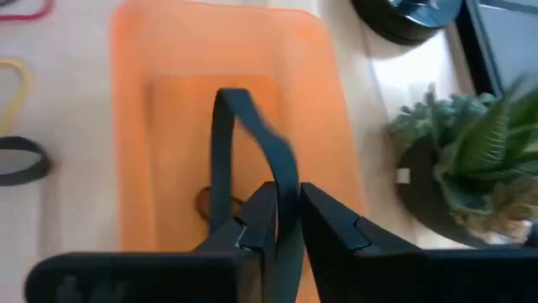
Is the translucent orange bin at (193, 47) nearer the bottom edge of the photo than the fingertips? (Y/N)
N
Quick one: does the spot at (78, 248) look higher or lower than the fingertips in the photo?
lower
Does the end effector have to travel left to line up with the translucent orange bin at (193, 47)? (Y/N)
Y
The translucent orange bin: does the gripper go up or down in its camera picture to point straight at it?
up
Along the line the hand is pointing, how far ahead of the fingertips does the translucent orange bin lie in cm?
13.5
